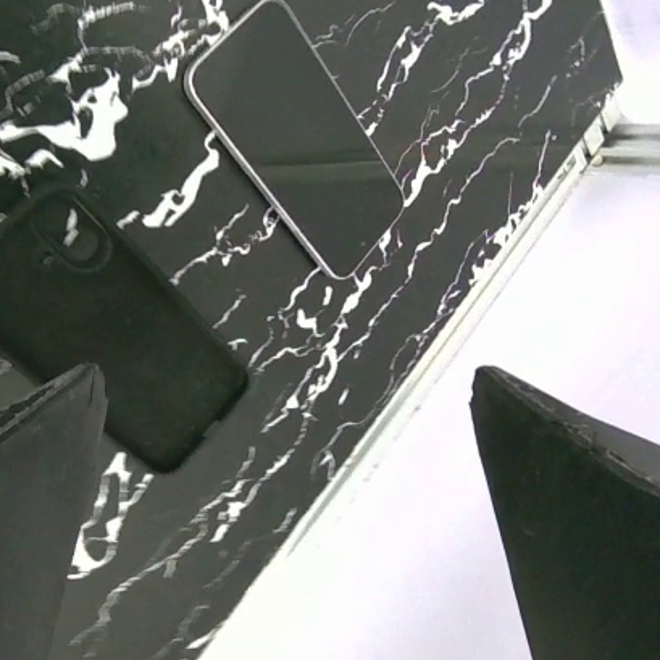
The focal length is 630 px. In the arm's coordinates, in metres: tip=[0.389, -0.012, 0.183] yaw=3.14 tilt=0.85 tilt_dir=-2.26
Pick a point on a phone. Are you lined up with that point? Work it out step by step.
Phone: at (263, 89)
Where the gripper would land if it went straight down: (63, 265)
Error right in the picture ~ 0.109 m
Error up in the picture ~ 0.079 m
Picture right, in the arm's axes = (cos(yaw), sin(yaw)) = (cos(3.14), sin(3.14)) = (-1.000, 0.002)
Picture up, in the arm's axes = (-sin(yaw), cos(yaw)) = (-0.002, -1.000)
Move = error right * picture right + error up * picture up = 0.109 * (-1.000, 0.002) + 0.079 * (-0.002, -1.000) = (-0.109, -0.079) m
Goal = tip + move = (0.389, -0.012) + (-0.109, -0.079) = (0.280, -0.091) m
Distance to move = sqrt((-0.109)**2 + (-0.079)**2) = 0.135 m
Lined up (within 0.02 m)? 0.135 >= 0.02, so no
